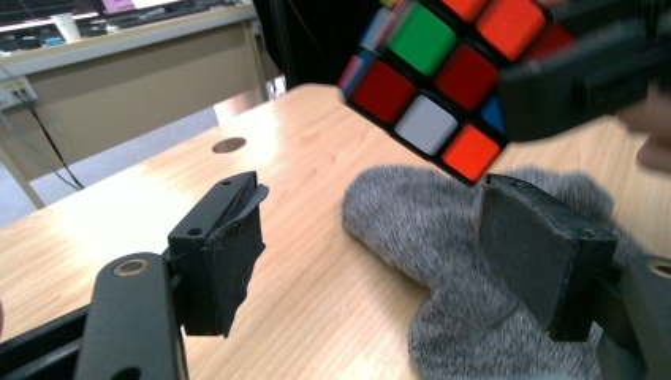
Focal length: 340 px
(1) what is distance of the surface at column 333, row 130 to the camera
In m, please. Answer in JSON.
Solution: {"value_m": 0.477}
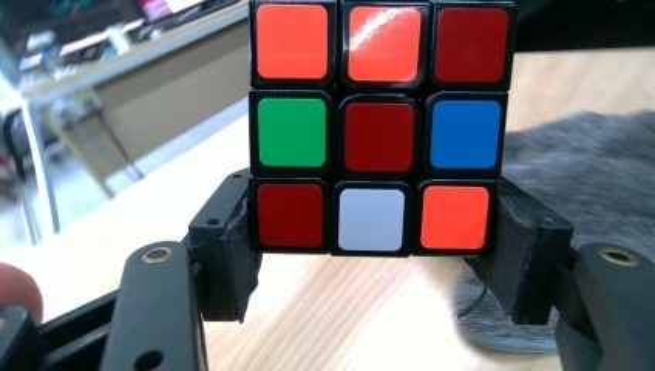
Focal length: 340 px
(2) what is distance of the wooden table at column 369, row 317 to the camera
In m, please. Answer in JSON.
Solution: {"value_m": 0.201}
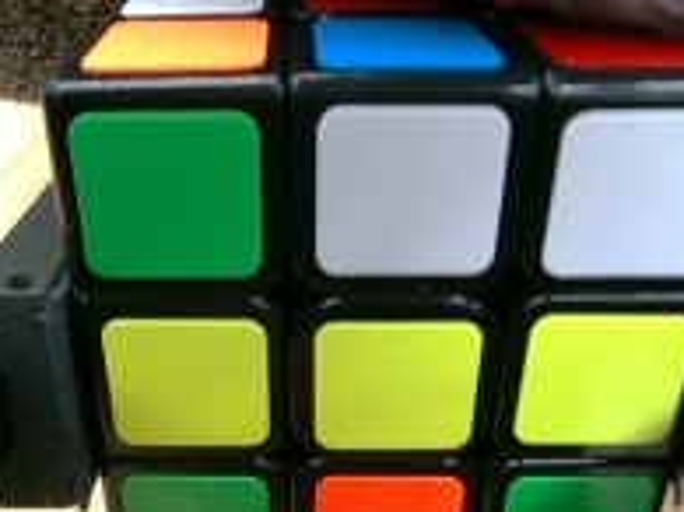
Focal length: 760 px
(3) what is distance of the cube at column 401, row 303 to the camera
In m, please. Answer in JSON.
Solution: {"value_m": 0.075}
